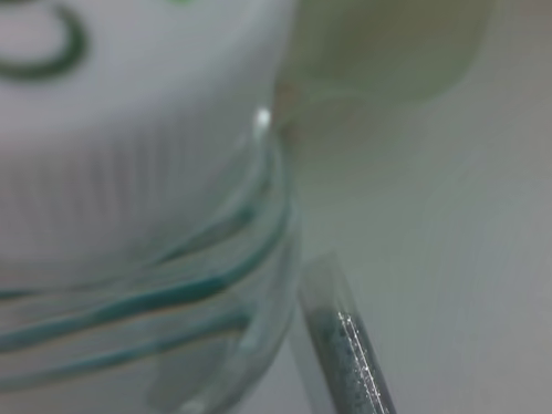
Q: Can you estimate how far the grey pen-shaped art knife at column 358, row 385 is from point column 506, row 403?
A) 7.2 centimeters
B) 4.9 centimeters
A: B) 4.9 centimeters
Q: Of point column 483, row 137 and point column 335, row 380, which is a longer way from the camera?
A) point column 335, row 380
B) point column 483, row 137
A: B) point column 483, row 137
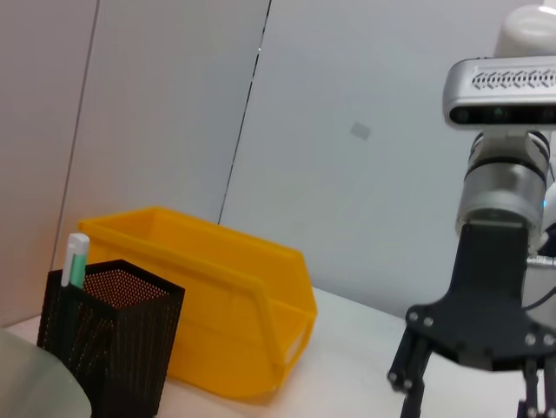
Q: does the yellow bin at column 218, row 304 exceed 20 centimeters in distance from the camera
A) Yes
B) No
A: A) Yes
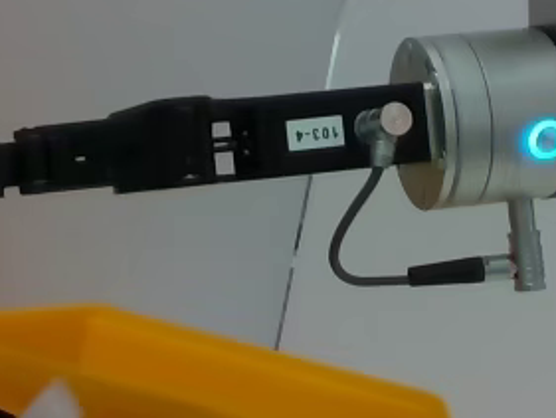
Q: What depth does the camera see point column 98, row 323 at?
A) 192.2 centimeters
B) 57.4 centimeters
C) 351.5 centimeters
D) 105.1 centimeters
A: B) 57.4 centimeters
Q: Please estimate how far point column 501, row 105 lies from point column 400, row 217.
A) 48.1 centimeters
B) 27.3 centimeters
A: A) 48.1 centimeters
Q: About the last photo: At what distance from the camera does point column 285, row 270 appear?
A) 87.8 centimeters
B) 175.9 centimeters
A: A) 87.8 centimeters
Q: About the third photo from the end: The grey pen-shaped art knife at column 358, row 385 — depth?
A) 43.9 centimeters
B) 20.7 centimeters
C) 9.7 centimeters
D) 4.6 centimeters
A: B) 20.7 centimeters
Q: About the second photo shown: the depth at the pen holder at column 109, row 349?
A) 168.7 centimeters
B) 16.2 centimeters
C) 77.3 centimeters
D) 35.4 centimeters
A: D) 35.4 centimeters
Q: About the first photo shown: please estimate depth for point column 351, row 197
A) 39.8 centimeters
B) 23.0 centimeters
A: B) 23.0 centimeters
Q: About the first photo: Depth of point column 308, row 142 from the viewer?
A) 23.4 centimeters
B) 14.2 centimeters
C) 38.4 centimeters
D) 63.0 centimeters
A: A) 23.4 centimeters
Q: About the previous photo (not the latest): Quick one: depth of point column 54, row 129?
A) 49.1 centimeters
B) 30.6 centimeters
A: A) 49.1 centimeters
